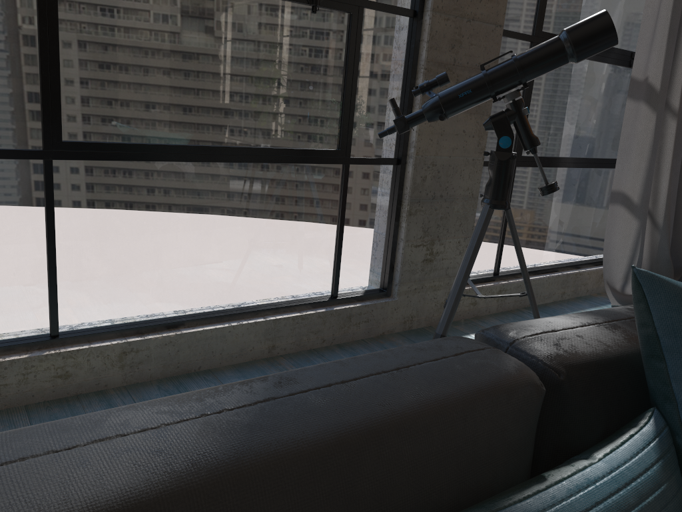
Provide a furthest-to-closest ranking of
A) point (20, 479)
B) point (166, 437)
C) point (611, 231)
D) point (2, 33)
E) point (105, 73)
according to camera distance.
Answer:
point (611, 231) > point (105, 73) > point (2, 33) > point (166, 437) > point (20, 479)

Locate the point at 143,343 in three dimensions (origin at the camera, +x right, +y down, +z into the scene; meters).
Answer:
(-0.71, 0.31, 2.12)

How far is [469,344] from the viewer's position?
3.18ft

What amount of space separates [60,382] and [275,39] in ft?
4.67

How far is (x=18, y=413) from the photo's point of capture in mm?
1892

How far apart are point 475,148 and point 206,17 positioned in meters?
1.40

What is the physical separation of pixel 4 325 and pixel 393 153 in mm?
1663

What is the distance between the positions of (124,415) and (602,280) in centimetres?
368

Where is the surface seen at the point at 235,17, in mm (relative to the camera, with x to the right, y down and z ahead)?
(-371, -838, 2078)

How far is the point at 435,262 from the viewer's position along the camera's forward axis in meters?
2.88

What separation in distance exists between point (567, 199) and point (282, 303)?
1941mm

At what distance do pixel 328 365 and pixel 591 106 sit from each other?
3.09 m

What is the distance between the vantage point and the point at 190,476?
0.59 meters

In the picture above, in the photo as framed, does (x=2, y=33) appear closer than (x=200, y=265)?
Yes

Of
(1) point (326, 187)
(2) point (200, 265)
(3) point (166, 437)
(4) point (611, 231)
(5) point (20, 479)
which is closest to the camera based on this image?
(5) point (20, 479)

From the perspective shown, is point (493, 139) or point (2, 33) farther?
point (493, 139)

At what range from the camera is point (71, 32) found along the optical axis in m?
1.80

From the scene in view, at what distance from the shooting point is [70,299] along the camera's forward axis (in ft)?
6.58

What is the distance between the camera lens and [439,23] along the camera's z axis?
2.51 m

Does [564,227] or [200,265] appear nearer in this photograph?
[200,265]

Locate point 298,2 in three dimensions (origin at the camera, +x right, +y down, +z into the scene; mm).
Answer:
(-159, -939, 2189)

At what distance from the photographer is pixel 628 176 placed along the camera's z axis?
3.42 m

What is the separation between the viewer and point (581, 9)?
3.11m
